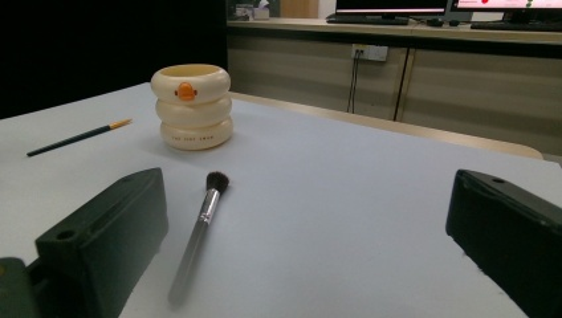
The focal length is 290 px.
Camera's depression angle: 28°
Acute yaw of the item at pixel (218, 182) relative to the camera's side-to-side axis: 89°
